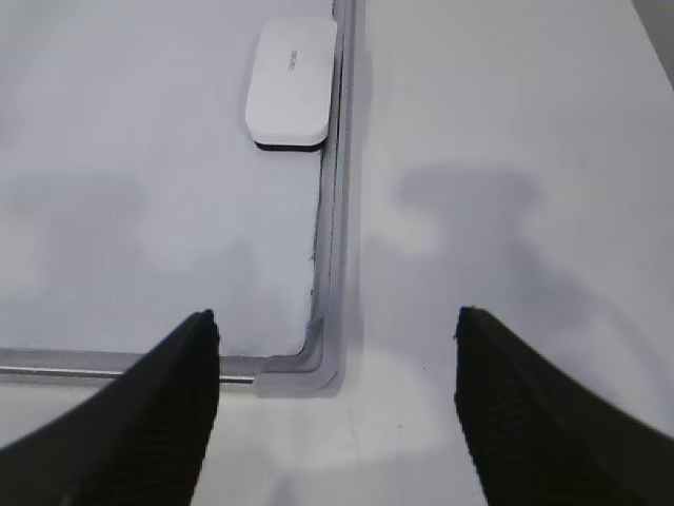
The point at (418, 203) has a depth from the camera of 35.8 centimetres.
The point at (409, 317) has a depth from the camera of 31.2 centimetres.
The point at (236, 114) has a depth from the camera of 40.6 centimetres.
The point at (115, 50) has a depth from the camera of 45.1 centimetres.
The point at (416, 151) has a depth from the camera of 38.6 centimetres.
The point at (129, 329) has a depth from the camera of 30.6 centimetres.
